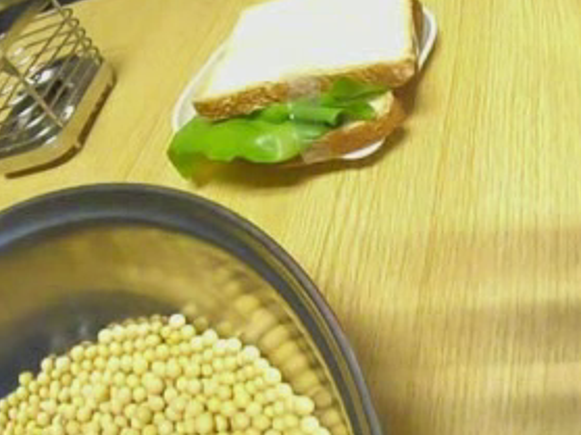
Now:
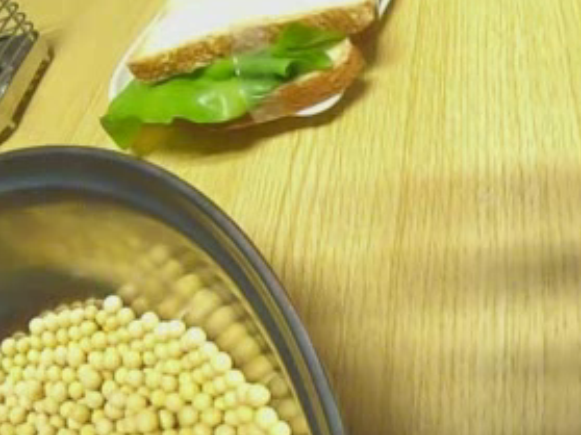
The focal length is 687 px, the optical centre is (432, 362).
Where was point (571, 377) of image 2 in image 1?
[565, 414]
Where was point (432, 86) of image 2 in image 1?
[463, 136]
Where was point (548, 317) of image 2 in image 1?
[550, 355]
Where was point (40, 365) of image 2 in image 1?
[106, 371]
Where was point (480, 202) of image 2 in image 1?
[499, 247]
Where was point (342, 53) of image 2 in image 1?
[385, 104]
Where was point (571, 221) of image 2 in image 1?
[577, 266]
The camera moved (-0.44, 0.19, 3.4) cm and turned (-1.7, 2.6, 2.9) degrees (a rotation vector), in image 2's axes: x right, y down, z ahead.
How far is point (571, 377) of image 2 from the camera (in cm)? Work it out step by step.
In image 1: (565, 414)
Lens distortion: too large to triangulate
Depth by eye ~ 18.5 cm
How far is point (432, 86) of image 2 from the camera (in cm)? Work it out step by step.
In image 1: (463, 136)
Lens distortion: too large to triangulate
Depth by eye ~ 25.3 cm
